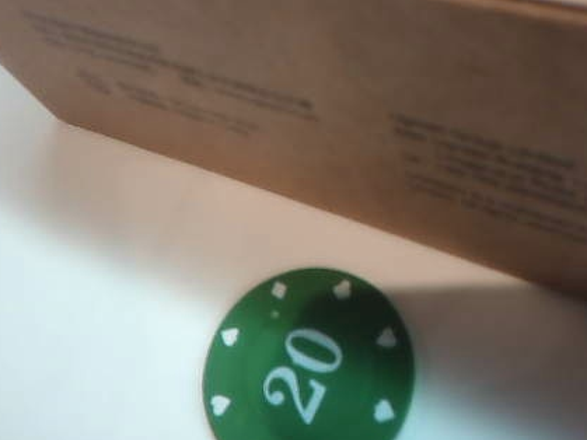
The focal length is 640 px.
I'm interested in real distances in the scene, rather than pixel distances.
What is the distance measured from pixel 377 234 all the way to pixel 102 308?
0.058 m

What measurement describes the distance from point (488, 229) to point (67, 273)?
89 mm

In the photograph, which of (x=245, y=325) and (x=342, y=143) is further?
(x=245, y=325)

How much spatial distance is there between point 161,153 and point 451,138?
81 millimetres

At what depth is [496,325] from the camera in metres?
0.107

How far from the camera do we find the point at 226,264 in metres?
0.128

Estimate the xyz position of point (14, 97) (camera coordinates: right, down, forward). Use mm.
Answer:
(-69, -30, 166)

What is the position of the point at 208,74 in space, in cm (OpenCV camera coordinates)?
(-1.3, -2.1, 9.6)

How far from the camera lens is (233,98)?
9.9cm

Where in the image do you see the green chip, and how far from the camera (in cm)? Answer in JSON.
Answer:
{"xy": [307, 376], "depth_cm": 11.3}

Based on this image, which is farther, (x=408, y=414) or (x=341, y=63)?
(x=408, y=414)

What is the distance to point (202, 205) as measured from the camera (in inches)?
5.34

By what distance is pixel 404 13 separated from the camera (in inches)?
2.45

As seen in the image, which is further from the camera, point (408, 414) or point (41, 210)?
point (41, 210)

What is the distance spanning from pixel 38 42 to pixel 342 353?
7.7cm

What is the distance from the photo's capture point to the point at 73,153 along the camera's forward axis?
0.500ft

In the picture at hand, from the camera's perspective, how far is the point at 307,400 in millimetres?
111

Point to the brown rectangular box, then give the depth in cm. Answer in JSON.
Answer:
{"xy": [451, 110], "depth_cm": 7.2}

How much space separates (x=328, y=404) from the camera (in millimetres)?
110
